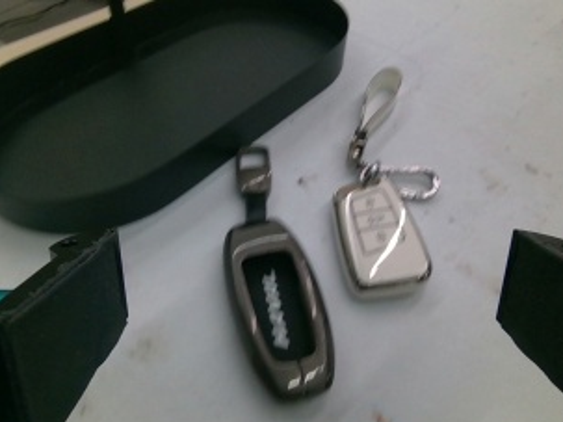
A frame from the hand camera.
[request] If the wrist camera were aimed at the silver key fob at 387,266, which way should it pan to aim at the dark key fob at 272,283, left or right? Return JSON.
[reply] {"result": "left"}
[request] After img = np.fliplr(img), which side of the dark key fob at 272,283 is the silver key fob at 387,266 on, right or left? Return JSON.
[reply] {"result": "left"}
